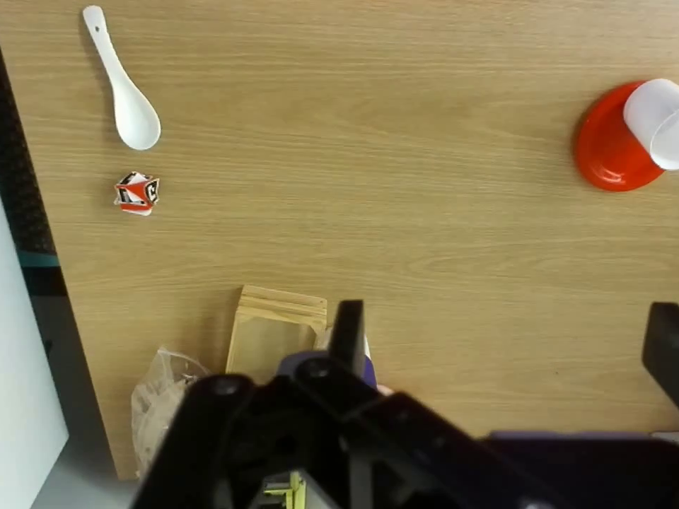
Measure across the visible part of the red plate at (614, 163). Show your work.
Actual span: about 12.5 cm
Opposite edges: (604, 96), (624, 190)
Span in pixels = sqrt((624 - 604)^2 + (190 - 96)^2) = 96 px
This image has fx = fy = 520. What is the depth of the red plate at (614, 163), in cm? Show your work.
Distance from the camera = focal length * actual span / span in pixels = 520 * 12.5 / 96 = 67.7 cm
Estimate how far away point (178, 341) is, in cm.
71.9
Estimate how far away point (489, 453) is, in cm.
8.1
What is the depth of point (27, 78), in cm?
53.7
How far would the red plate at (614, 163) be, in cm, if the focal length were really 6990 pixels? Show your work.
Distance from the camera = focal length * actual span / span in pixels = 6990 * 12.5 / 96 = 910.2 cm
